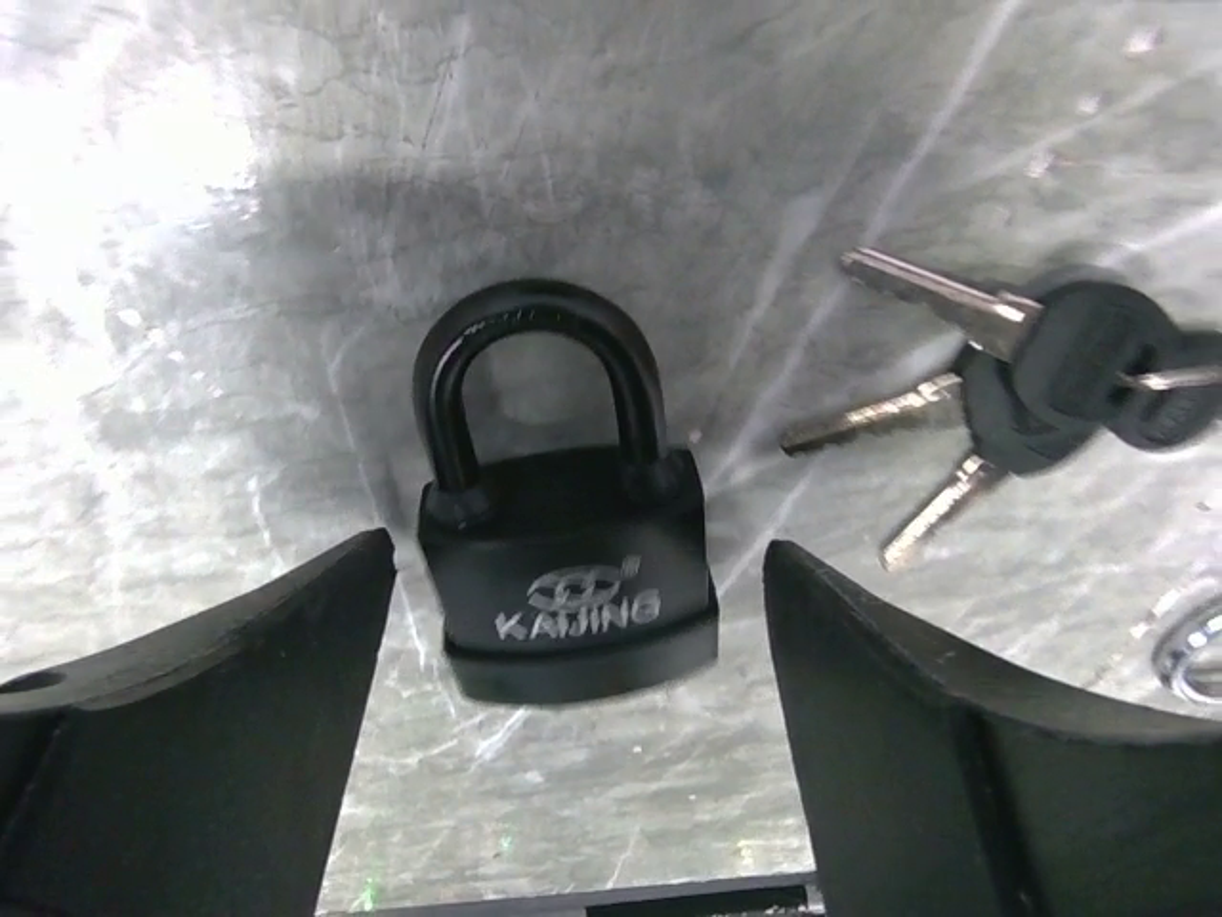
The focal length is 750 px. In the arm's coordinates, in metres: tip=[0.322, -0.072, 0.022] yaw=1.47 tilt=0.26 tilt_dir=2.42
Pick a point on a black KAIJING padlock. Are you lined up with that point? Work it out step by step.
Black KAIJING padlock: at (566, 558)
Spot straight below the gripper: (578, 552)
Gap right in the image ≈ -0.003 m
Gap up in the image ≈ 0.012 m
Image right, in the arm's axes = (cos(yaw), sin(yaw)) = (cos(1.47), sin(1.47)) = (0.101, 0.995)
Image up, in the arm's axes = (-sin(yaw), cos(yaw)) = (-0.995, 0.101)
Move = gap right · image right + gap up · image up = -0.003 · (0.101, 0.995) + 0.012 · (-0.995, 0.101) = (-0.012, -0.002) m
Target = tip + move = (0.322, -0.072) + (-0.012, -0.002) = (0.310, -0.074) m
Length of the move = √((-0.012)² + (-0.002)²) = 0.012 m
Lined up (within 0.02 m)? 0.012 < 0.02, so yes
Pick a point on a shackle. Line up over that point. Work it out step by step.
Shackle: at (516, 306)
Spot straight below the gripper: (578, 552)
Gap right in the image ≈ -0.009 m
Gap up in the image ≈ 0.054 m
Image right, in the arm's axes = (cos(yaw), sin(yaw)) = (cos(1.47), sin(1.47)) = (0.101, 0.995)
Image up, in the arm's axes = (-sin(yaw), cos(yaw)) = (-0.995, 0.101)
Move = gap right · image right + gap up · image up = -0.009 · (0.101, 0.995) + 0.054 · (-0.995, 0.101) = (-0.055, -0.004) m
Target = tip + move = (0.322, -0.072) + (-0.055, -0.004) = (0.267, -0.076) m
Length of the move = √((-0.055)² + (-0.004)²) = 0.055 m
Lined up already (within 0.02 m)? 0.055 ≥ 0.02, so no
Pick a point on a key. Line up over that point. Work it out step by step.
Key: at (1156, 421)
Spot straight below the gripper: (578, 552)
Gap right in the image ≈ 0.124 m
Gap up in the image ≈ 0.017 m
Image right, in the arm's axes = (cos(yaw), sin(yaw)) = (cos(1.47), sin(1.47)) = (0.101, 0.995)
Image up, in the arm's axes = (-sin(yaw), cos(yaw)) = (-0.995, 0.101)
Move = gap right · image right + gap up · image up = 0.124 · (0.101, 0.995) + 0.017 · (-0.995, 0.101) = (-0.004, 0.125) m
Target = tip + move = (0.322, -0.072) + (-0.004, 0.125) = (0.318, 0.053) m
Length of the move = √((-0.004)² + 0.125²) = 0.125 m
Lined up already (within 0.02 m)? 0.125 ≥ 0.02, so no
